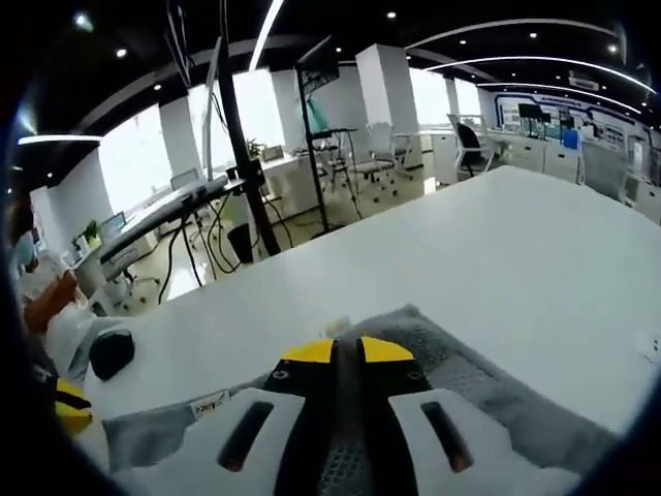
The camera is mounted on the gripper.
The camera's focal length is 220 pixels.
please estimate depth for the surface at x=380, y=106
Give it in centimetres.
About 347.5 centimetres

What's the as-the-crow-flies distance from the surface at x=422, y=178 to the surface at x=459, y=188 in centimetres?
About 329.1 centimetres

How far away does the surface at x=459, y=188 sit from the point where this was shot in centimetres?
About 42.8 centimetres

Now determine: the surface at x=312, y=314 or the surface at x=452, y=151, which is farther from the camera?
The surface at x=452, y=151

